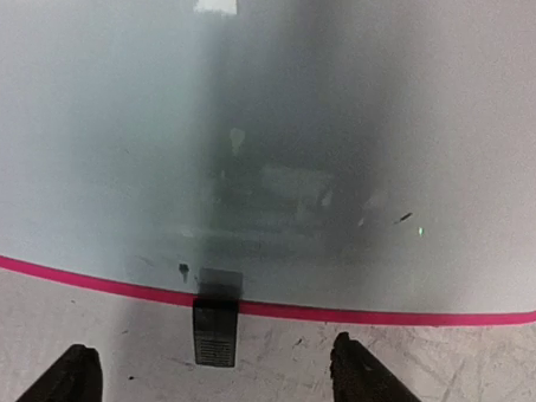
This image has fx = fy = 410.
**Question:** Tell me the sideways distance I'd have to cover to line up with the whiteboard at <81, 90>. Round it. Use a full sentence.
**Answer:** The side offset from the fingertips to the whiteboard at <81, 90> works out to 0.04 m to the left.

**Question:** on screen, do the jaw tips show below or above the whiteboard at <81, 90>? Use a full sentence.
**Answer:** The jaw tips appear below the whiteboard at <81, 90> in the image.

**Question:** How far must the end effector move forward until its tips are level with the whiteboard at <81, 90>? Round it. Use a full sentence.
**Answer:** Along the gripper's pointing direction, the whiteboard at <81, 90> lies ahead of the fingertips by 0.03 m.

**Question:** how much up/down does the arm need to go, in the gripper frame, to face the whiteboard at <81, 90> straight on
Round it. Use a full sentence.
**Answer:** Relative to where the jaws point in the wrist view, the whiteboard at <81, 90> is 0.06 m up.

